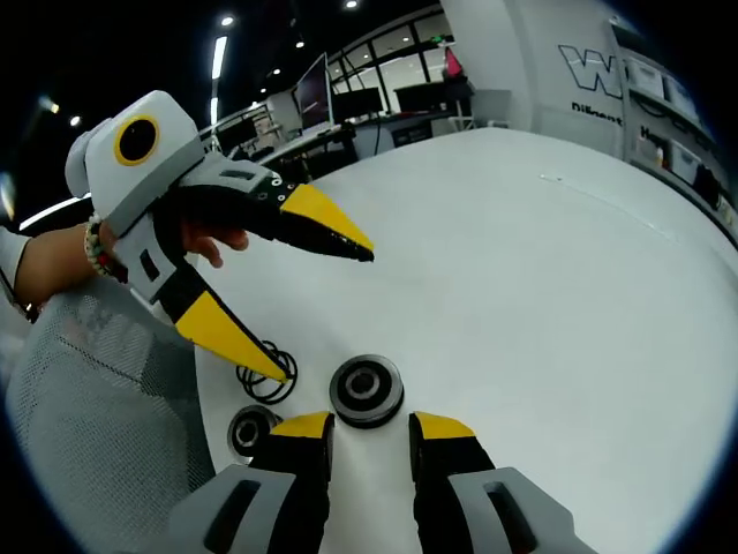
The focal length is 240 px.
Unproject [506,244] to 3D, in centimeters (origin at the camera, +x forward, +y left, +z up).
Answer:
(21.5, -13.5, 5.0)

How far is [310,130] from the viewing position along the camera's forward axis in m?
0.665

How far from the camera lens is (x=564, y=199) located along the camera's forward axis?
0.845 ft

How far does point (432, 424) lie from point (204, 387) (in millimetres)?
202

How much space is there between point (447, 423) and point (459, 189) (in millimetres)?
339

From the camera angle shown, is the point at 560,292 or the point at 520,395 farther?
the point at 560,292

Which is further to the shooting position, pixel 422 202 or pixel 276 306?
pixel 422 202

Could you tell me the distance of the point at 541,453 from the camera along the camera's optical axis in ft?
0.285

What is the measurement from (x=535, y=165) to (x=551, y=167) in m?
0.038

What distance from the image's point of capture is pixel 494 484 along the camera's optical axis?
43 mm

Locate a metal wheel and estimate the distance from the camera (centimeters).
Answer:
(367,391), 12.6 centimeters

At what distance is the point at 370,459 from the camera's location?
0.113 meters

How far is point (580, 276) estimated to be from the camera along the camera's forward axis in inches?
6.31

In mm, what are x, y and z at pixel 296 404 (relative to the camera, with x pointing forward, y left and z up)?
(148, 51, -75)

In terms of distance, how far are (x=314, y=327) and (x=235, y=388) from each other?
0.086 meters

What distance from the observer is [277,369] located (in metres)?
0.088

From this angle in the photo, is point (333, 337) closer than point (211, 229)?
No

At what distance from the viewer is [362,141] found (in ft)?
5.938
